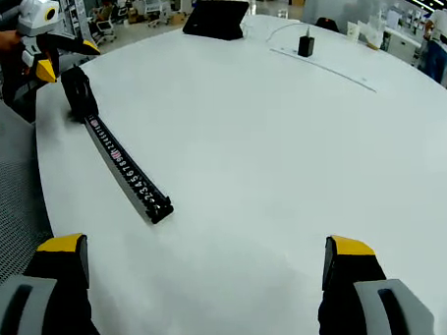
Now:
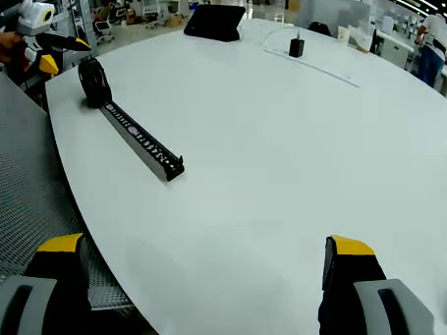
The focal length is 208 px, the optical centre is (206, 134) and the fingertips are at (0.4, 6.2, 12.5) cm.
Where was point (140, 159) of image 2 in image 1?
[123, 191]
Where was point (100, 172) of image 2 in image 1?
[79, 204]
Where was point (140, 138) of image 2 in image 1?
[124, 165]
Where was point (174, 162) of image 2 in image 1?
[160, 202]
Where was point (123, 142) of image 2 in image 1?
[105, 167]
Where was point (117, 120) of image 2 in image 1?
[100, 140]
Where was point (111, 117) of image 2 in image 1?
[94, 136]
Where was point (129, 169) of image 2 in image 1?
[110, 204]
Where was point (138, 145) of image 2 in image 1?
[120, 175]
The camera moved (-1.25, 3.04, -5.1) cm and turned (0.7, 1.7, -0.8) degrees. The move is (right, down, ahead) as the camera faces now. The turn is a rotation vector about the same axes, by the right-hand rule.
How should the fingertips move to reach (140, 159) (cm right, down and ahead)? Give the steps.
In image 1: (123, 191)
Lens distortion: too large to triangulate
Estimated depth ≈ 25.2 cm
Right of the camera ≈ -8.2 cm
Down from the camera ≈ 3.1 cm
From the fingertips = (right, down, depth) − fingertips = (-8.2, 3.1, 25.2) − (0.4, 6.2, 12.5) = (-8.6, -3.1, 12.7) cm
Between the fingers? no
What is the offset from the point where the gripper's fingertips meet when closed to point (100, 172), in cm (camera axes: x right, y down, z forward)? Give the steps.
In image 1: (79, 204)
Lens distortion: too large to triangulate
Estimated depth ≈ 23.7 cm
Right of the camera ≈ -13.4 cm
Down from the camera ≈ 4.8 cm
From the fingertips = (right, down, depth) − fingertips = (-13.4, 4.8, 23.7) − (0.4, 6.2, 12.5) = (-13.8, -1.4, 11.2) cm
Between the fingers? no
